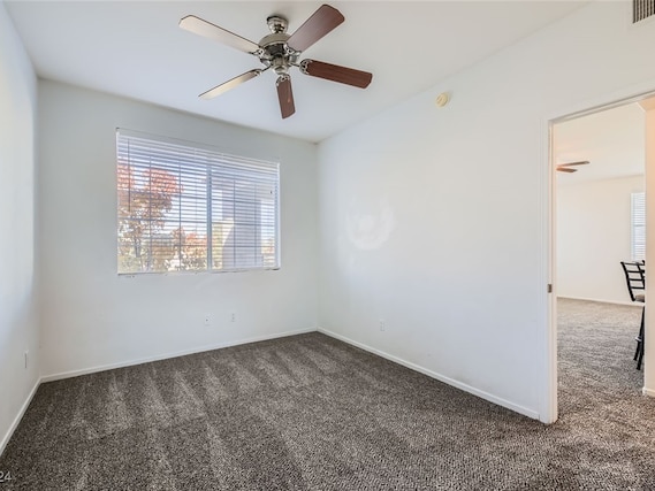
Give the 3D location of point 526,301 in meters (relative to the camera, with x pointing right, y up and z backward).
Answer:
(1.45, -0.41, -2.40)

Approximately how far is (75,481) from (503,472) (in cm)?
230

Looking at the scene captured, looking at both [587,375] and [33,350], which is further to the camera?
[587,375]

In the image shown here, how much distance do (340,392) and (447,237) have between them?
1.67 m

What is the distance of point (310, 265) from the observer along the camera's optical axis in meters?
4.61

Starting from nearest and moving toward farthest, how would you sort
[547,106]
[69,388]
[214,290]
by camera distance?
[547,106] → [69,388] → [214,290]

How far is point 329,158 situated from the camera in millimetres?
4430

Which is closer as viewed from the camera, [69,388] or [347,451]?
[347,451]

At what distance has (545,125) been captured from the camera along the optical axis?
2275 millimetres

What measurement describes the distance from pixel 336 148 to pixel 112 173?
8.65ft

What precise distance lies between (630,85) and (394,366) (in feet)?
9.22

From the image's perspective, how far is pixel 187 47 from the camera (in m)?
2.35

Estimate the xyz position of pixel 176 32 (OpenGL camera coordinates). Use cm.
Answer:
(-106, 149, -219)

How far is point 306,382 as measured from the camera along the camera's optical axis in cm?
291

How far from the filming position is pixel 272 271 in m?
4.27

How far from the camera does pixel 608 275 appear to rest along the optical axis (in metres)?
6.94

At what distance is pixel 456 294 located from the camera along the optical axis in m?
2.88

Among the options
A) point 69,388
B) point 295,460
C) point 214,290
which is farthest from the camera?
point 214,290

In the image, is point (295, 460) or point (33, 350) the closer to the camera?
point (295, 460)

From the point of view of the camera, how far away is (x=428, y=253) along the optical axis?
10.2 ft

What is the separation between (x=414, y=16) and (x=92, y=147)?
3.07 m

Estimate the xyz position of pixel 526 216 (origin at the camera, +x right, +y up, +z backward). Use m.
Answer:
(1.44, 0.21, -2.38)

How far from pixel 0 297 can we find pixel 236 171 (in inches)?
103
